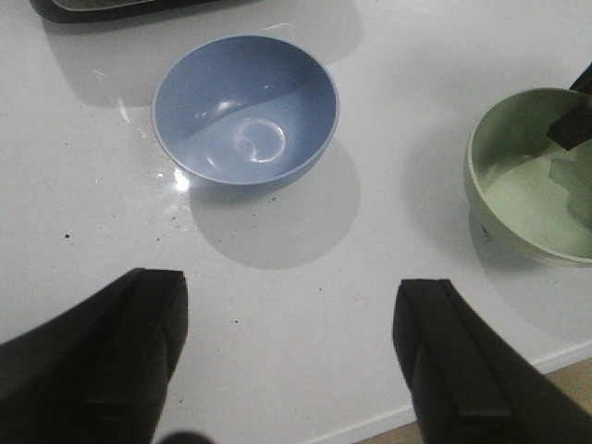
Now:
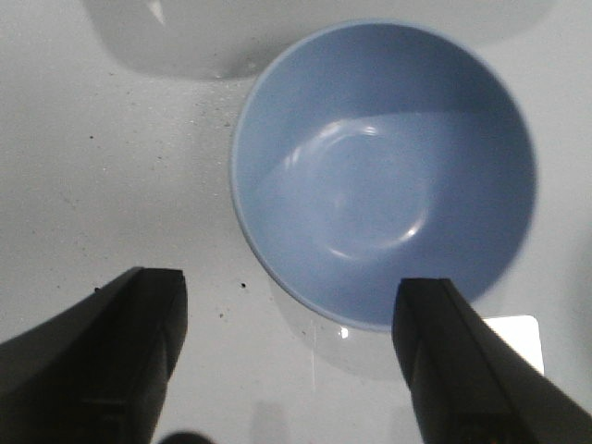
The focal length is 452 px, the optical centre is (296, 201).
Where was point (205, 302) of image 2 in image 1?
[150, 236]
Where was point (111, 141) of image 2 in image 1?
[80, 145]
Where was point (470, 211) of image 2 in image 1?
[318, 135]
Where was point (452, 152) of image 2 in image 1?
[305, 110]
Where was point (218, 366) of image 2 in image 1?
hidden
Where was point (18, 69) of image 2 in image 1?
[17, 113]
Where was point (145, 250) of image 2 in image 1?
[105, 207]
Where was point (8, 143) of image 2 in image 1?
[8, 155]
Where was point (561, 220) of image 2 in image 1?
[393, 151]
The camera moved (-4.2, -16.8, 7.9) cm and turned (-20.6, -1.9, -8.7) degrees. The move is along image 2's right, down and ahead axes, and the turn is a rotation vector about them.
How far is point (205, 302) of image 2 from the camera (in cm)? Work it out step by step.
Match in image 1: (150, 236)
Lens distortion: small
Corrected for the turn = (150, 236) rotated by (20.6, 1.9, 8.7) degrees = (169, 48)
Parallax in y = 48 - 302 = -254 px
Pixels from centre = 48 - 201 = -153 px
Depth = (focal length × move down - pixels from centre × move ahead) / parallax = (452 × (-16.8) - (-153) × 7.9) / (-254) = (-7593.6 - (-1208.7)) / (-254) = -6384.9 / (-254) = 25.1 cm
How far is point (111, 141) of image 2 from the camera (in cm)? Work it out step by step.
Match in image 1: (80, 145)
Lens distortion: small
Corrected for the turn = (80, 145) rotated by (20.6, 1.9, 8.7) degrees = (96, -70)
Parallax in y = -70 - 141 = -211 px
Pixels from centre = -70 - 201 = -271 px
Depth = (focal length × move down - pixels from centre × move ahead) / parallax = (452 × (-16.8) - (-271) × 7.9) / (-211) = (-7593.6 - (-2140.9)) / (-211) = -5452.7 / (-211) = 25.8 cm
